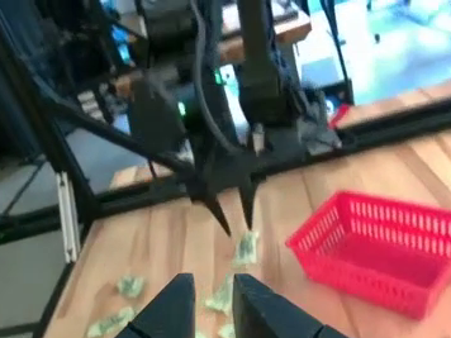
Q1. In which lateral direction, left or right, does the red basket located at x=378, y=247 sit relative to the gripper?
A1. right

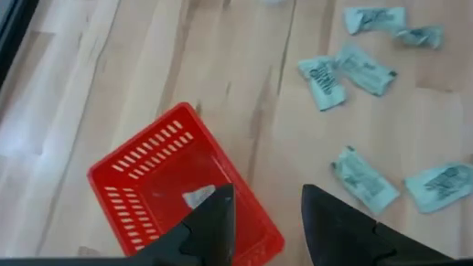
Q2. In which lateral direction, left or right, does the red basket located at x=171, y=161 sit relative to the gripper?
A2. left

